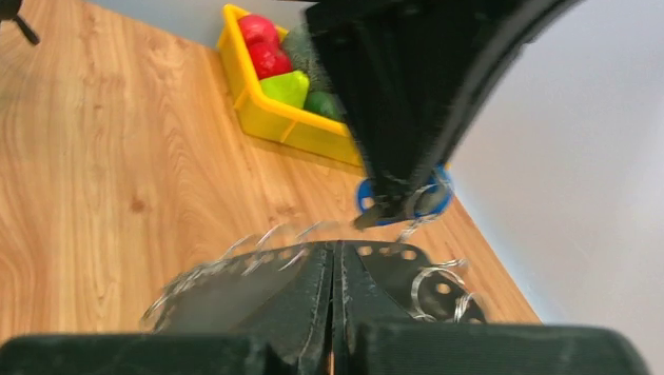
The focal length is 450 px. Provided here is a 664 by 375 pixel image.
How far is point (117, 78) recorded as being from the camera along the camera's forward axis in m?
0.509

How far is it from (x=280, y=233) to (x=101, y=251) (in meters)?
0.184

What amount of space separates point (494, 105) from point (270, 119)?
483 millimetres

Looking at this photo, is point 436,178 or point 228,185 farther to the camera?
point 228,185

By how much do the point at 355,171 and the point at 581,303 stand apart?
39.7 cm

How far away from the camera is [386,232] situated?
0.607m

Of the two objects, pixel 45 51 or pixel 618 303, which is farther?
pixel 618 303

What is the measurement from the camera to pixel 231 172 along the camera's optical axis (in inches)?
20.02

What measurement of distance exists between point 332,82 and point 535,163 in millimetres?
694

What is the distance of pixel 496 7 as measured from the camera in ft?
0.413

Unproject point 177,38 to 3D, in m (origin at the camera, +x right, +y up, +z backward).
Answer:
(-0.223, 0.216, -0.660)

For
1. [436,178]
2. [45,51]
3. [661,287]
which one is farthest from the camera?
[661,287]

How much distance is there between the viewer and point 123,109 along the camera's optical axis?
1.570 ft

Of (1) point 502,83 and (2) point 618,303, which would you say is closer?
(2) point 618,303

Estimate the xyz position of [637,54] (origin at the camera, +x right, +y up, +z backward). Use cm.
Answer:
(45.9, 20.0, -67.9)

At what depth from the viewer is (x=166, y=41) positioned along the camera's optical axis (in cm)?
63.2

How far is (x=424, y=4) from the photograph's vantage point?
0.477 ft

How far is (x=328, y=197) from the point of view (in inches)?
23.13

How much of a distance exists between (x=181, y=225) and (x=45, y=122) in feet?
0.499

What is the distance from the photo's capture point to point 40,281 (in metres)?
0.302

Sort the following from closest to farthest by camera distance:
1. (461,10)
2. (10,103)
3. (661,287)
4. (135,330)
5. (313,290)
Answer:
(313,290) < (461,10) < (135,330) < (10,103) < (661,287)

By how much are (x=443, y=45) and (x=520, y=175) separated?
706mm

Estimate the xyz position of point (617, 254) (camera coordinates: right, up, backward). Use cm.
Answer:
(41.6, -9.8, -65.1)
